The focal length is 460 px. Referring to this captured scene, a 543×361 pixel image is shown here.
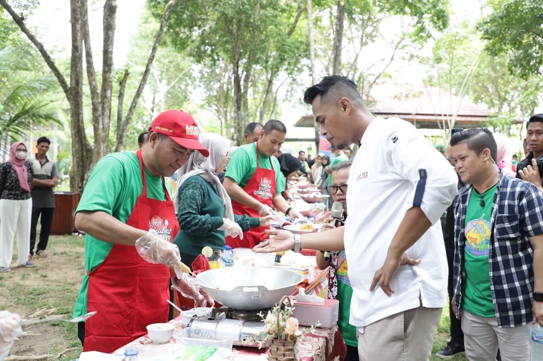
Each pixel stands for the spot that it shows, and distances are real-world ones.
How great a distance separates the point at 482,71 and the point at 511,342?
25059 mm

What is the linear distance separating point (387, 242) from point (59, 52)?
26.2 m

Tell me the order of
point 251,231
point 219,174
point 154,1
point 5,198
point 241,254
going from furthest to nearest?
point 154,1 > point 5,198 > point 219,174 > point 251,231 > point 241,254

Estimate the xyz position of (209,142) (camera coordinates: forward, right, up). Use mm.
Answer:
(3494, -467, 287)

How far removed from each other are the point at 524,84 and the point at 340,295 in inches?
973

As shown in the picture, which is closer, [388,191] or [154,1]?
[388,191]

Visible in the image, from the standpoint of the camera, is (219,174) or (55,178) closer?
(219,174)

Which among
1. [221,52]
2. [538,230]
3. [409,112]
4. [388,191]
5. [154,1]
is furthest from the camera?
[409,112]

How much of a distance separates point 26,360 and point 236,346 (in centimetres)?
302

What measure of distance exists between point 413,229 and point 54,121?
10.6 m

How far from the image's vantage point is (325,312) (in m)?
2.13

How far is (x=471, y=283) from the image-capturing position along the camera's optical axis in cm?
286

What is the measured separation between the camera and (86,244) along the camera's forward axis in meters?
2.21

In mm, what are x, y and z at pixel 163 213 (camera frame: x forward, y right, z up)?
(2369, -552, -170)

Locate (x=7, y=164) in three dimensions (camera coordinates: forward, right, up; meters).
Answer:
(7.05, -4.04, 0.24)

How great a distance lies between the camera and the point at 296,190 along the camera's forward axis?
10414 mm

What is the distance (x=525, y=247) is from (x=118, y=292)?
224 centimetres

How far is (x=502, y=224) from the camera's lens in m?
2.63

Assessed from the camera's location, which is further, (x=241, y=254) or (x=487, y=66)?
(x=487, y=66)

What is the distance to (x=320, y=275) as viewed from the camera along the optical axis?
9.27ft

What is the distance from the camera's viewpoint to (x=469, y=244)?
2.88m

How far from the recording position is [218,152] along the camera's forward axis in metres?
3.46

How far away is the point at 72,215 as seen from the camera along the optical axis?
10.1 meters
